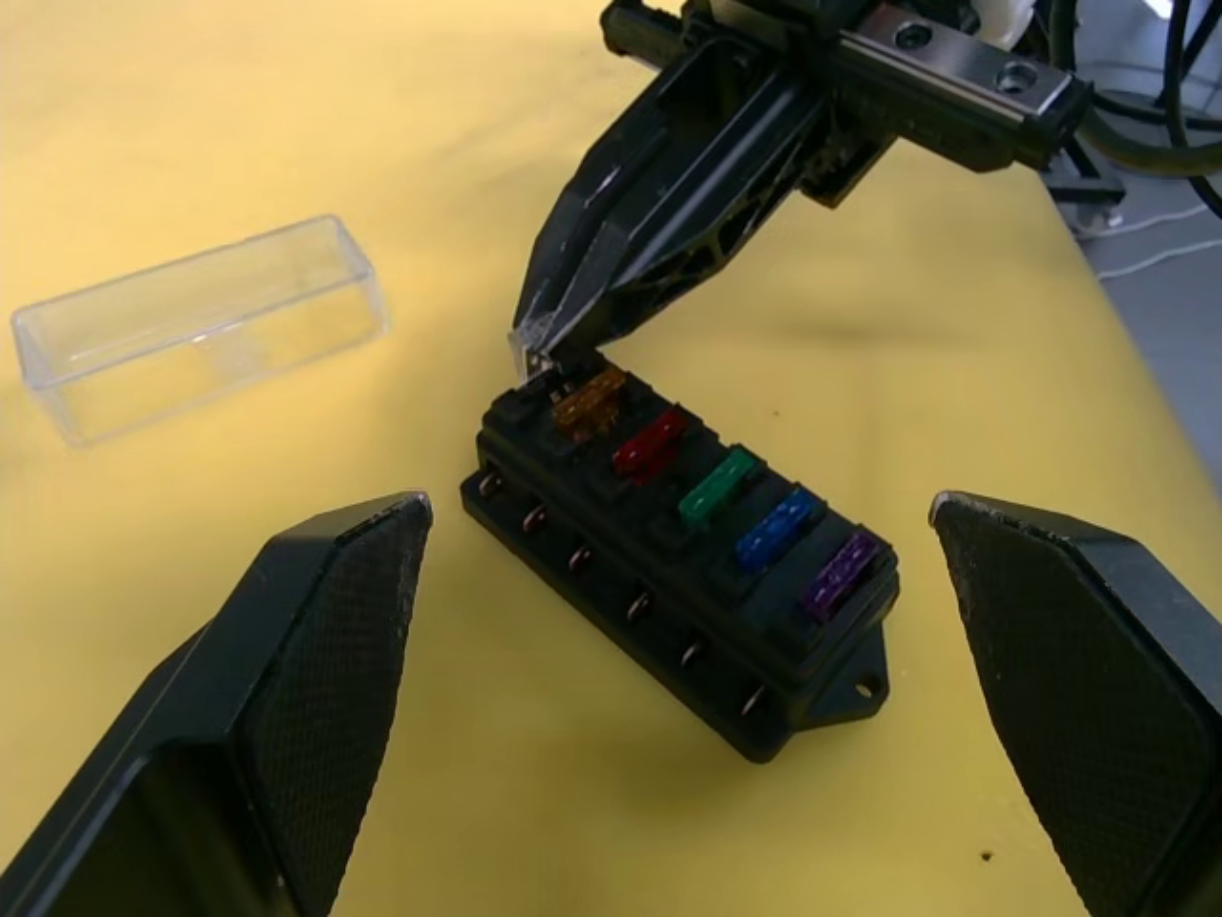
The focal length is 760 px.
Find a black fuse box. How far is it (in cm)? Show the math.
Position in the image: (642, 516)
Opposite edges: (518, 389), (879, 705)
Apparent span = sqrt((879 - 518)^2 + (705 - 389)^2) = 480 px
Actual span ≈ 10.5 cm
Distance from the camera = focal length * actual span / apparent span = 760 * 10.5 / 480 = 16.6 cm
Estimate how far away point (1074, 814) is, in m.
0.071
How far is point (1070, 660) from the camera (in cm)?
7.2
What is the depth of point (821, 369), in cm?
22.5
